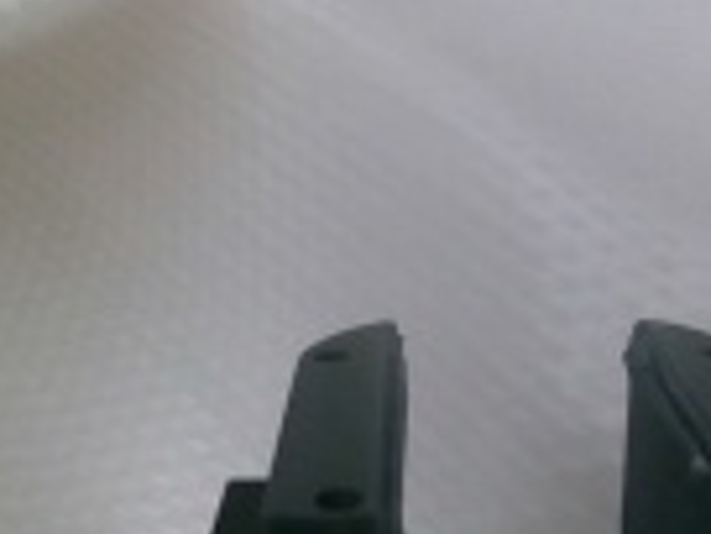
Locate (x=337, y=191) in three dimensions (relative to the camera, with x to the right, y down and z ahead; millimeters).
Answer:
(-2, -10, 160)

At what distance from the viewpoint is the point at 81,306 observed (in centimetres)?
15.0

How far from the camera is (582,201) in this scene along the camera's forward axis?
0.16 meters

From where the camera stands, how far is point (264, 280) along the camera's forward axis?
0.15m

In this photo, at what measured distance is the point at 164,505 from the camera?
0.12m

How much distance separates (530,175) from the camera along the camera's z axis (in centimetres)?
15.7

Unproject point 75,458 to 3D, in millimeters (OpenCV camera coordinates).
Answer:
(-31, 22, 128)

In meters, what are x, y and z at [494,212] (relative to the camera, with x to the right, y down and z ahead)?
(0.019, -0.007, 0.153)

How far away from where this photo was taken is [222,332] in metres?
0.14

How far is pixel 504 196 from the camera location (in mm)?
154

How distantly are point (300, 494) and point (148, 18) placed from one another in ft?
0.39

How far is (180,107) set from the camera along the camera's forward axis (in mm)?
171

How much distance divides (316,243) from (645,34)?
3.06 inches

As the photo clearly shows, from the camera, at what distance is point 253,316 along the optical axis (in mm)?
146
